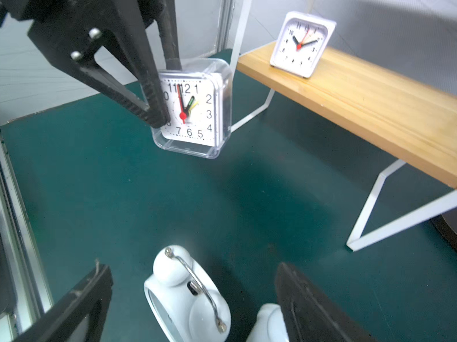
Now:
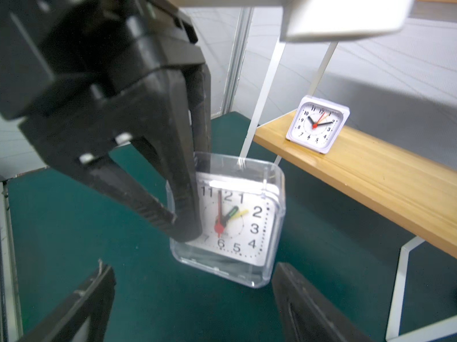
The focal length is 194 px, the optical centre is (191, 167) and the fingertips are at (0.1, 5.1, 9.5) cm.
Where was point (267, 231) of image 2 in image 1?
[217, 113]
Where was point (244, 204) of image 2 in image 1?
[199, 93]
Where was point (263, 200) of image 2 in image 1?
[211, 87]
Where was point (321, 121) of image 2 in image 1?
[305, 41]
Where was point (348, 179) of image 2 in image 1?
[326, 101]
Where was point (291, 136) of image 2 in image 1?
[275, 61]
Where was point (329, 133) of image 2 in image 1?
[313, 54]
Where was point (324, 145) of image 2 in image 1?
[308, 68]
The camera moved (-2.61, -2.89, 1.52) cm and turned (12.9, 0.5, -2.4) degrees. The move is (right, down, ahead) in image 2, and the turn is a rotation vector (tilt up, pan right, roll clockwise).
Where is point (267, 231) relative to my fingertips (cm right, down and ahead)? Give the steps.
In image 1: (217, 113)
Lens distortion: small, but non-square pixels can throw off triangulation
Depth ≈ 9.6 cm
Right of the camera ≈ 3.8 cm
Down from the camera ≈ 2.9 cm
From the fingertips = (right, down, depth) − fingertips = (3.8, 2.9, 9.6) − (0.1, 5.1, 9.5) = (3.7, -2.2, 0.1) cm
If I closed now, would that point be between the fingertips? no
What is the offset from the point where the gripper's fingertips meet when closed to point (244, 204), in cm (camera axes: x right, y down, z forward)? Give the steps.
In image 1: (199, 93)
Lens distortion: small, but non-square pixels can throw off triangulation
Depth ≈ 9.5 cm
Right of the camera = (x − centre x) × depth ÷ focal length = (244 − 191) × 9.5 ÷ 194 = 2.6 cm
Down from the camera = (y − centre y) × depth ÷ focal length = (204 − 167) × 9.5 ÷ 194 = 1.8 cm
From the fingertips = (right, down, depth) − fingertips = (2.6, 1.8, 9.5) − (0.1, 5.1, 9.5) = (2.5, -3.3, 0.0) cm
If I closed now, would that point be between the fingertips? no
